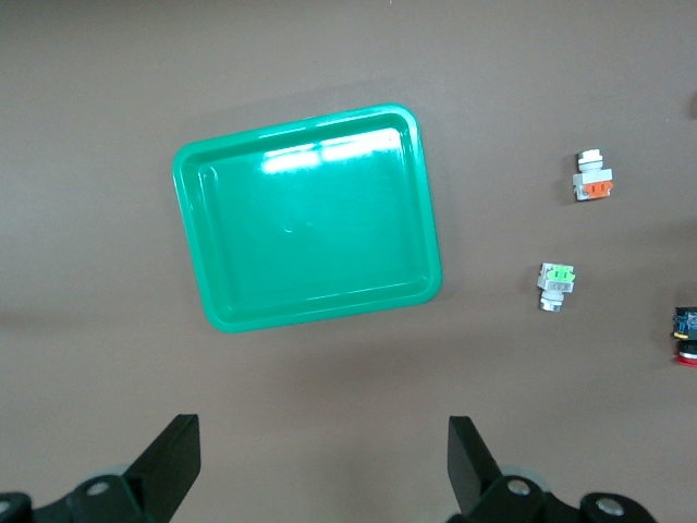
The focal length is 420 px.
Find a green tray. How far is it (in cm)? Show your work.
Location: (308, 215)
Edges: (190, 243), (430, 198)
Size in pixels = √((430 - 190)² + (243 - 198)²) = 244 px
True size ≈ 33.1 cm
Depth = focal length × true size / size in pixels = 420 × 33.1 / 244 = 57.0 cm
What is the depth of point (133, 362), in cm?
64.1
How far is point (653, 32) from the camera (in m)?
0.53
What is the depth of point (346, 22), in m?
0.55
